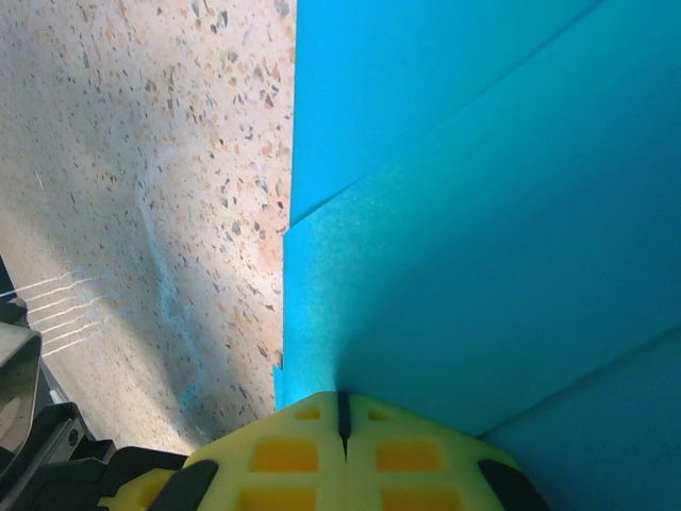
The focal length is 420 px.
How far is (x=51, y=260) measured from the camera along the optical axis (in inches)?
11.31

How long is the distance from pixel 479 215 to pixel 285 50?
0.145 ft

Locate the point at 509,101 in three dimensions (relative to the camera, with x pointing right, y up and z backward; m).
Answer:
(0.020, 0.019, -0.050)

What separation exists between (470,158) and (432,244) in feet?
0.05

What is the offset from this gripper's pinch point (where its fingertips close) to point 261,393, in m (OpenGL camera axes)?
(-0.026, -0.005, -0.031)

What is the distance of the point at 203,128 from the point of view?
0.10 meters

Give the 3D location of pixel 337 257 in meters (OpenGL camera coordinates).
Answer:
(-0.001, 0.001, -0.079)

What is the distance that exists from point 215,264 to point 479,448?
0.08 m

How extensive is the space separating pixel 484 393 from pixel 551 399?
0.41 inches

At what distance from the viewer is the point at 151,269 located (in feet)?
0.51

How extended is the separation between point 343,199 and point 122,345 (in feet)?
0.66

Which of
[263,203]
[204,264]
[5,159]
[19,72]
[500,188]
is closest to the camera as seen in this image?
[500,188]

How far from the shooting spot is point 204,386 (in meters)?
0.16

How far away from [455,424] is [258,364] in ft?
0.21

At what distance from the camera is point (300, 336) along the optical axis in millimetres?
97

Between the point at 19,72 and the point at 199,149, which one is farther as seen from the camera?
the point at 19,72

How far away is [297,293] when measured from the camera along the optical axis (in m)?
0.09

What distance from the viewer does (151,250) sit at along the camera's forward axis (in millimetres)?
148

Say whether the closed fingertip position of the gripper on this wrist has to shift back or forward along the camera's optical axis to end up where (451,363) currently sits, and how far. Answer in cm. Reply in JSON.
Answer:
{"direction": "back", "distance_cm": 2.4}

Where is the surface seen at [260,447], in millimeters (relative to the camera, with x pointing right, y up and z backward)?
(-13, -31, -68)

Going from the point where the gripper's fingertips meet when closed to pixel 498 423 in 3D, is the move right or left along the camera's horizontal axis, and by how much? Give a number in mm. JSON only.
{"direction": "right", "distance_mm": 24}

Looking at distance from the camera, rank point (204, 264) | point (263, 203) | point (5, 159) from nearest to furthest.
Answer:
point (263, 203) < point (204, 264) < point (5, 159)

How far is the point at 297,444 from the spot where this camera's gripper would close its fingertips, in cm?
2.6

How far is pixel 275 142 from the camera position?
0.270ft

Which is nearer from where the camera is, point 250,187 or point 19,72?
point 250,187

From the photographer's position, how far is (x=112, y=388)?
0.936 feet

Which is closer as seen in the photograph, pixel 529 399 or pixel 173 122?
pixel 529 399
